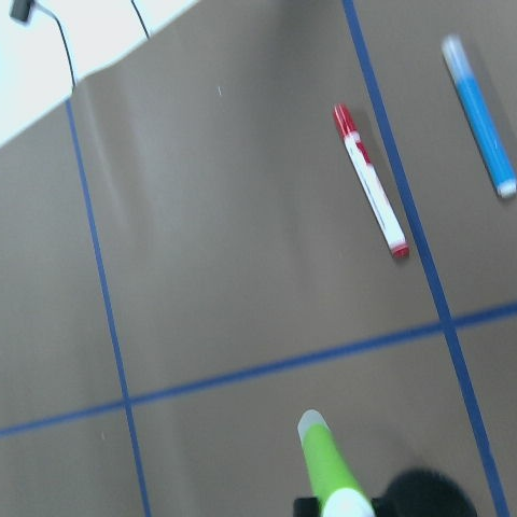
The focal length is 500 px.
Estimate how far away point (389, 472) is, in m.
0.441
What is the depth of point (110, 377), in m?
0.621
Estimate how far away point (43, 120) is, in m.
0.690
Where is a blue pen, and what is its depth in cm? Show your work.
Location: (499, 166)
Endpoints: (447, 37), (510, 195)
Size in pixels = sqrt((510 - 447)**2 + (195 - 37)**2) = 170 px
True size ~ 14.2 cm
Depth = focal length * true size / size in pixels = 500 * 14.2 / 170 = 41.8 cm
